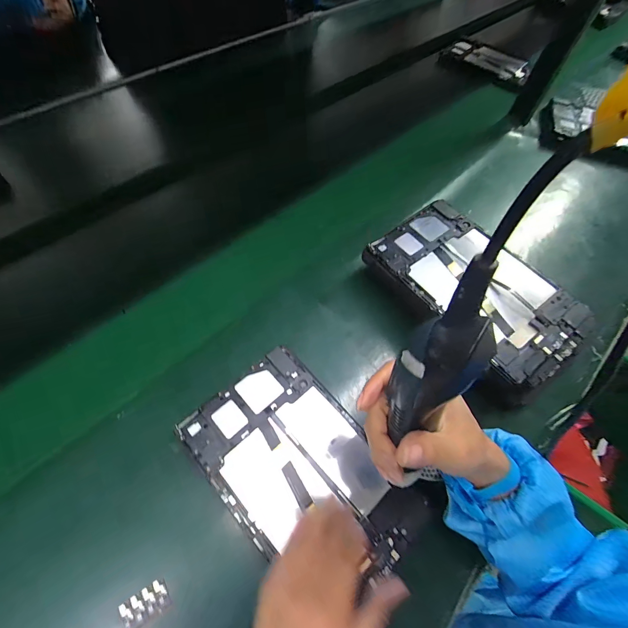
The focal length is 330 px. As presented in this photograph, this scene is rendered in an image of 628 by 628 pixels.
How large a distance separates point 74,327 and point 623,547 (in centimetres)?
73.1

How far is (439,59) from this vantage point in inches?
31.34

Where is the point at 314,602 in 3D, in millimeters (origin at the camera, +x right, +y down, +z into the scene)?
(0, 207, 235)

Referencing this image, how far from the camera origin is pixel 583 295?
62.3 cm

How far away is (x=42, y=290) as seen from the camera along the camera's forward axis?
0.51 metres

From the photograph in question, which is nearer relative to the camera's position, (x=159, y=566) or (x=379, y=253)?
(x=159, y=566)

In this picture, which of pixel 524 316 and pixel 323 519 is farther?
pixel 524 316

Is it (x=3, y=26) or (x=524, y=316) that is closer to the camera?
(x=524, y=316)

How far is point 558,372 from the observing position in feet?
1.39

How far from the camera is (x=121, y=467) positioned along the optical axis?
0.36 meters

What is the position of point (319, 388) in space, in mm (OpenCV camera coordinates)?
(6, 88, 386)

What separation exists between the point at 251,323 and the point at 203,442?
16.3 centimetres

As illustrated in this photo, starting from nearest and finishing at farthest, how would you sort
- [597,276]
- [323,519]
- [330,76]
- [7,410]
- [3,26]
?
1. [323,519]
2. [7,410]
3. [597,276]
4. [3,26]
5. [330,76]

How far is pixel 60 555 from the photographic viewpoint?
1.042 ft

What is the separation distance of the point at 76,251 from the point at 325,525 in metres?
0.55

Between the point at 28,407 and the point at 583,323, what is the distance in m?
0.65

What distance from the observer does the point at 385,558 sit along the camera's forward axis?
31.1 cm

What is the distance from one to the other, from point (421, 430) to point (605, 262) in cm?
54.4

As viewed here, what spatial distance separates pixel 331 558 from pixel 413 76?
1018 millimetres

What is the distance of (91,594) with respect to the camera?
0.30 meters

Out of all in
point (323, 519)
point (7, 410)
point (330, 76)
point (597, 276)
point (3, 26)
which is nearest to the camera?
point (323, 519)

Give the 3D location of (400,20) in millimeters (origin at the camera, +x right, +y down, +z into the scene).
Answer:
(283, -954, 1068)

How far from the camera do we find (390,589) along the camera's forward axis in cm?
25.6
